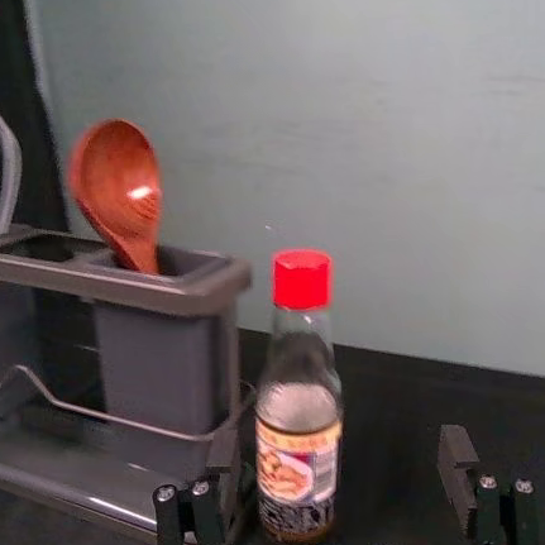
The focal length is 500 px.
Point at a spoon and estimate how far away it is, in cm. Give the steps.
Location: (113, 163)
Edge pixels: (115, 119), (115, 254)
Size in the image = 254 - 119 = 135 px
Physical size: about 7.3 cm
Distance = focal length * physical size / size in the image = 500 * 7.3 / 135 = 27.0 cm
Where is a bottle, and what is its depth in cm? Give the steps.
Location: (299, 407)
Edge pixels: (258, 397), (340, 397)
Size in the image = 340 - 258 = 82 px
Physical size: about 4.3 cm
Distance = focal length * physical size / size in the image = 500 * 4.3 / 82 = 26.2 cm
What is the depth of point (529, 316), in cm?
76.1
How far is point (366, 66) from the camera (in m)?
0.722
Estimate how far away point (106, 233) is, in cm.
25.9
